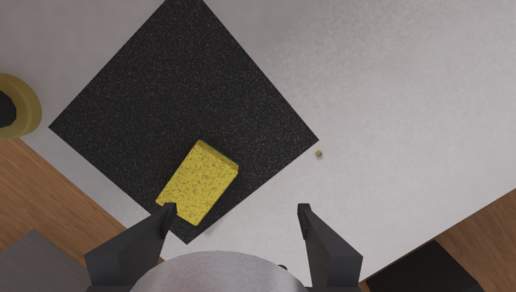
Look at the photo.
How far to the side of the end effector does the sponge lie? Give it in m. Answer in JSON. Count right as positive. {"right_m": -0.074}
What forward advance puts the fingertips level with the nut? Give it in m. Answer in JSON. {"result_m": 0.250}
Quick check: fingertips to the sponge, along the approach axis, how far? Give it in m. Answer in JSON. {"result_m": 0.217}
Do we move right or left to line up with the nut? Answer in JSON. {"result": "right"}
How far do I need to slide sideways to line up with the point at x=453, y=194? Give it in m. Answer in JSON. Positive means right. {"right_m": 0.333}
